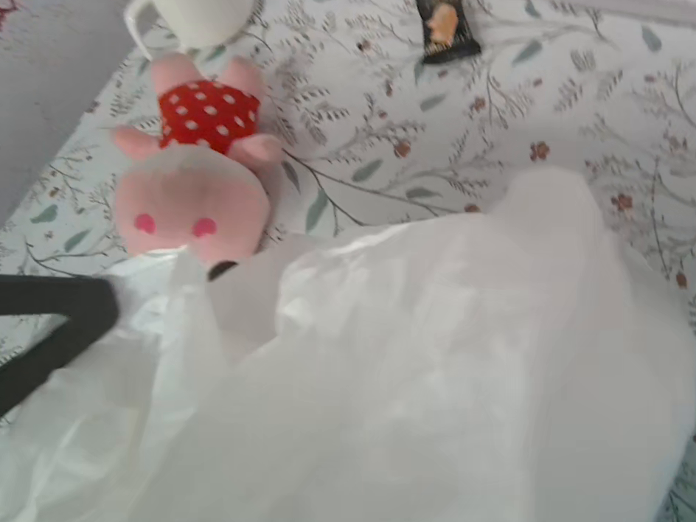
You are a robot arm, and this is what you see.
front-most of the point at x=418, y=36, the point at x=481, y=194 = point at x=481, y=194
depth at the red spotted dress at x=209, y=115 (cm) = 45.8
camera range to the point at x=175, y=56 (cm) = 48.6
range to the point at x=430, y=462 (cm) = 18.7
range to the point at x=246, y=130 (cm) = 47.2
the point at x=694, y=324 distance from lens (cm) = 27.8
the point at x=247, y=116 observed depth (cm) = 47.9
